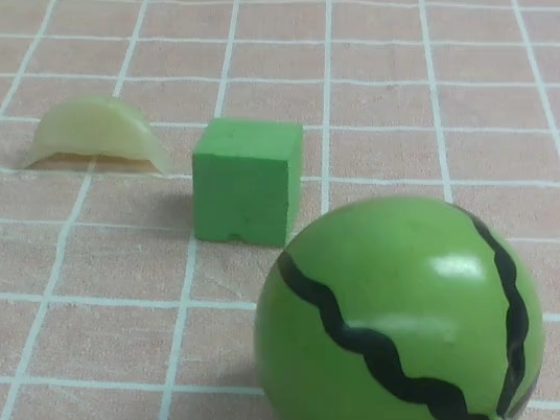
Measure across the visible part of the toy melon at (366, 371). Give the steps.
Actual span ≈ 7.3 cm
Endpoints: (260, 385), (543, 348)
Apparent span = √((543 - 260)² + (385 - 348)²) = 285 px
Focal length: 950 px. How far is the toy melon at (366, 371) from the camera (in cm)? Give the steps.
Distance from the camera = focal length × actual span / apparent span = 950 × 7.3 / 285 = 24.3 cm
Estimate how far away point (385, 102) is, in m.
0.431
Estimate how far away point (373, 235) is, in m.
0.233
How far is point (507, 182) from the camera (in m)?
0.382
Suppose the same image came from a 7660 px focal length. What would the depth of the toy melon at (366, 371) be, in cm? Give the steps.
Distance from the camera = focal length × actual span / apparent span = 7660 × 7.3 / 285 = 196.2 cm
